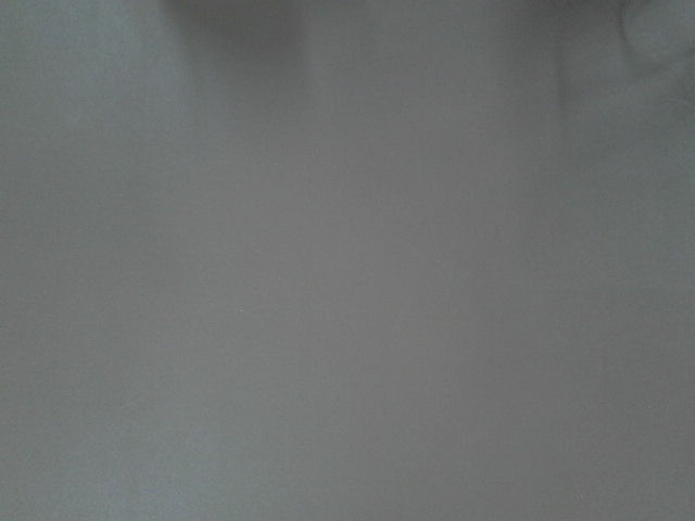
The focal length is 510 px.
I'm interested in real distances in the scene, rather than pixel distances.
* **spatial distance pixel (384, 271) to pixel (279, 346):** 9.1 centimeters
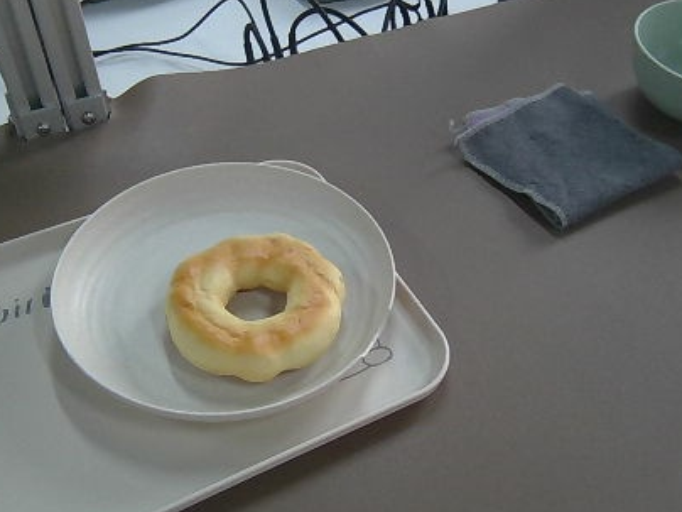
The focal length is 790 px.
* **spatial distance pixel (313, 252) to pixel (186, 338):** 10.5 centimeters
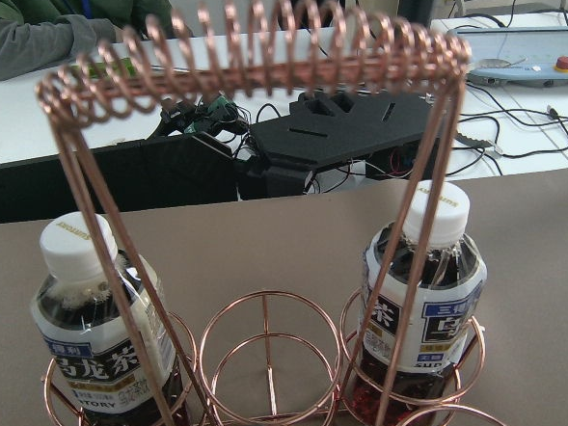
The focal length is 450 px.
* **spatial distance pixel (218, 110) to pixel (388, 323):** 46.1 centimeters
